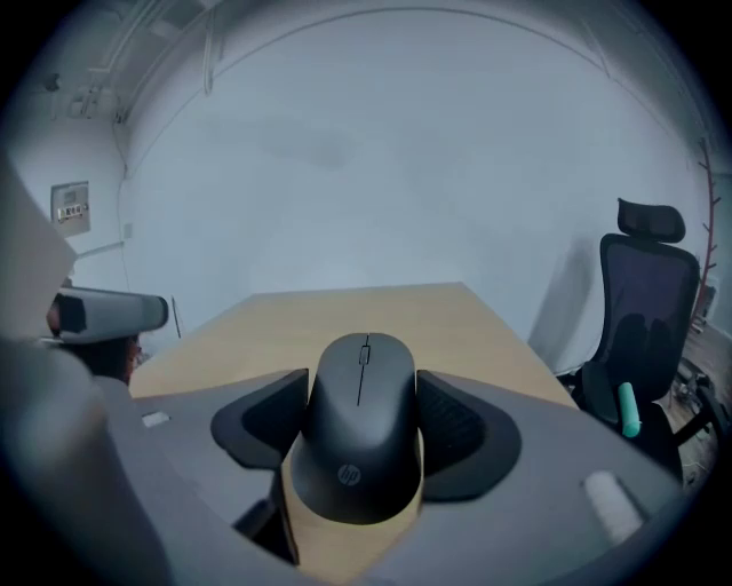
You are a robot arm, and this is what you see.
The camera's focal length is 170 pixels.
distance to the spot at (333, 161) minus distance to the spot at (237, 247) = -7.3 in
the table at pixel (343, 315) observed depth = 20.1 in
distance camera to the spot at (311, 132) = 21.2 in
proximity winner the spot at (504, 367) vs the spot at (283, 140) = the spot at (504, 367)
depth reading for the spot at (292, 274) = 29.9 in
